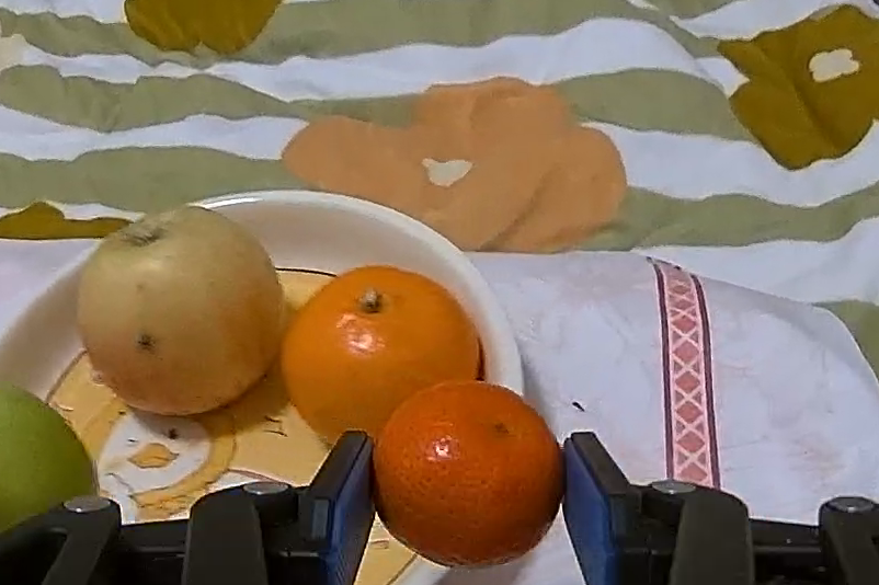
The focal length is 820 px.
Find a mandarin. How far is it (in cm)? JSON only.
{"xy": [465, 466], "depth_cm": 12.4}
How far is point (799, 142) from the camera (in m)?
0.64
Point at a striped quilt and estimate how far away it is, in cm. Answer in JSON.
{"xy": [624, 56], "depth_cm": 70.3}
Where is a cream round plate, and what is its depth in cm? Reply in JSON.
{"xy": [155, 466], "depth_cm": 26.3}
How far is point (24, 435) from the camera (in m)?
0.16
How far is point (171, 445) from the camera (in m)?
0.27
